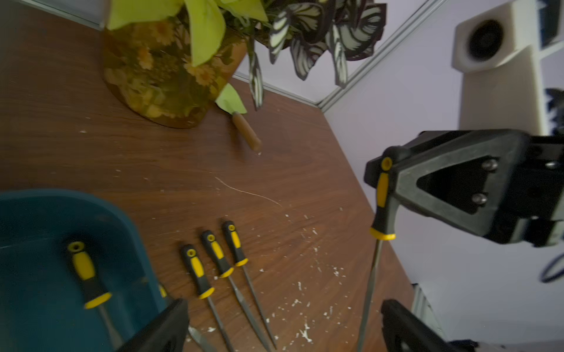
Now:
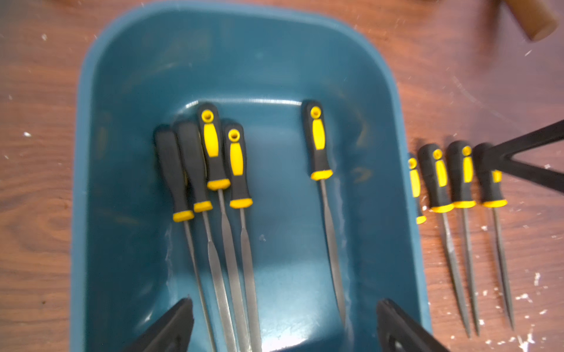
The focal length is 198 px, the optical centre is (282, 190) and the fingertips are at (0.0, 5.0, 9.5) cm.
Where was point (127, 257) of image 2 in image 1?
out of view
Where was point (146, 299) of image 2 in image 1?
out of view
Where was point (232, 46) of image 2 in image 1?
out of view
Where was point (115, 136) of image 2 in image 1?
out of view
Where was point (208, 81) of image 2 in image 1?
out of view
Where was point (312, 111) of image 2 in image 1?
[70, 246]
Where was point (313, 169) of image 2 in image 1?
[85, 300]
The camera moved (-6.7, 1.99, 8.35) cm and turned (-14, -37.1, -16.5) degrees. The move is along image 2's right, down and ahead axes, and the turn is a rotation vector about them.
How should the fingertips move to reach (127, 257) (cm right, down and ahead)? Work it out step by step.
Match in image 1: out of view, so can't triangulate
Depth by eye ≈ 10.5 cm
Right of the camera ≈ -8.2 cm
Down from the camera ≈ 3.3 cm
Offset = (right, down, depth) - fingertips = (-8.2, 3.3, 10.5) - (0.0, 5.0, 9.5) = (-8.2, -1.7, 1.0) cm
Is that point where the fingertips would close? no
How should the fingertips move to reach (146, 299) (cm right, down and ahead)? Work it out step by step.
Match in image 1: out of view, so can't triangulate
Depth by eye ≈ 12.0 cm
Right of the camera ≈ -8.3 cm
Down from the camera ≈ 6.2 cm
Offset = (right, down, depth) - fingertips = (-8.3, 6.2, 12.0) - (0.0, 5.0, 9.5) = (-8.3, 1.2, 2.5) cm
Is that point where the fingertips would close? no
